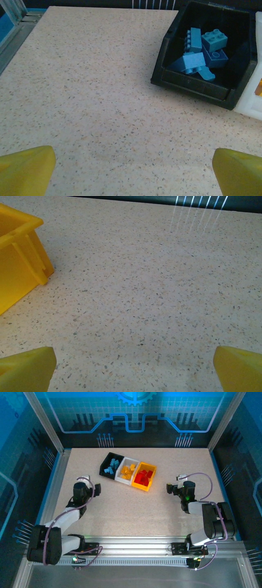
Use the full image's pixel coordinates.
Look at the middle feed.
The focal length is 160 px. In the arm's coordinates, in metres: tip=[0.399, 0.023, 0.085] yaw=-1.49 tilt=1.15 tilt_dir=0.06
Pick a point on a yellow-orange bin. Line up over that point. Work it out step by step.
Yellow-orange bin: pixel (16, 277)
Where the gripper would land: (130, 381)
Offset right in the image ≈ -0.132 m
Offset up in the image ≈ 0.099 m
Image right, in the arm's axes = (cos(yaw), sin(yaw)) = (cos(-1.49), sin(-1.49)) = (0.081, -0.997)
Image up, in the arm's axes = (-sin(yaw), cos(yaw)) = (0.997, 0.081)
Move = offset right × image right + offset up × image up = -0.132 × (0.081, -0.997) + 0.099 × (0.997, 0.081) = (0.088, 0.140) m
New position = tip + move = (0.399, 0.023) + (0.088, 0.140) = (0.487, 0.163) m
Length of the move = √(0.088² + 0.140²) = 0.165 m
Lined up before the move (within 0.02 m)? 0.165 ≥ 0.02, so no
